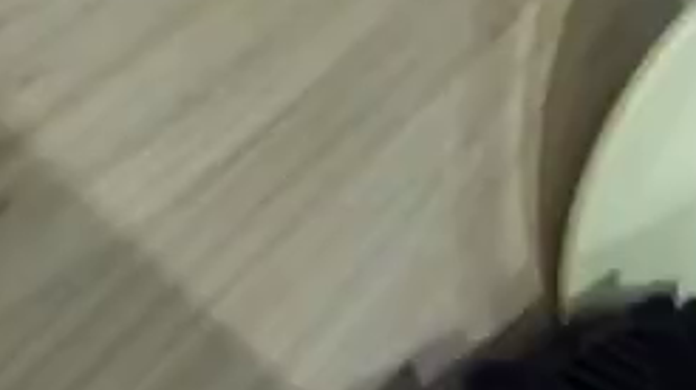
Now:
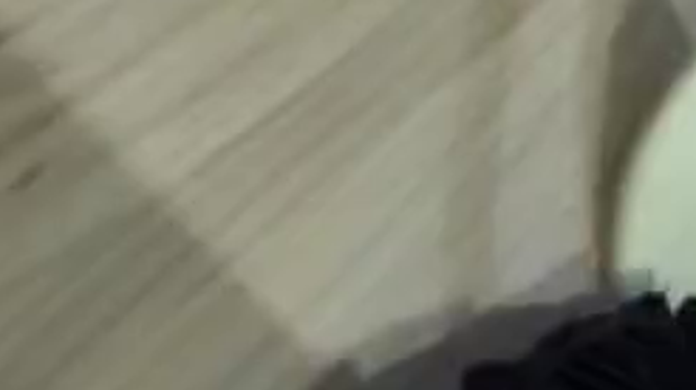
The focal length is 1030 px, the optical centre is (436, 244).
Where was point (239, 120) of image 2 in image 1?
[231, 137]
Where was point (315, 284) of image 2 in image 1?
[310, 318]
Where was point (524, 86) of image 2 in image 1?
[516, 95]
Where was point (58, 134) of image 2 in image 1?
[32, 157]
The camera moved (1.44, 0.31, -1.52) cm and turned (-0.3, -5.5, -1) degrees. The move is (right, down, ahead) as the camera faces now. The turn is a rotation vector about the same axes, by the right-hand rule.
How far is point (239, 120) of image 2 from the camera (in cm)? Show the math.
In image 1: (231, 137)
Lens distortion: small
With the camera's turn undone = (231, 137) rotated by (0.3, 5.5, 1) degrees = (334, 130)
Shift in x = 334 − 239 = 95 px
Pixels from centre = 334 − 436 = -102 px
Depth = (focal length × move right − pixels from centre × move ahead) ÷ shift = (1030 × 1.44 − (-102) × (-1.52)) ÷ 95 = (1483.2 − 155.04) ÷ 95 = 1328.16 ÷ 95 = 14.0 cm
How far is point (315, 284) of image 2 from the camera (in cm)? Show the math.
In image 1: (310, 318)
Lens distortion: small
With the camera's turn undone = (310, 318) rotated by (0.3, 5.5, 1) degrees = (408, 311)
Shift in x = 408 − 315 = 93 px
Pixels from centre = 408 − 436 = -28 px
Depth = (focal length × move right − pixels from centre × move ahead) ÷ shift = (1030 × 1.44 − (-28) × (-1.52)) ÷ 93 = (1483.2 − 42.56) ÷ 93 = 1440.64 ÷ 93 = 15.5 cm
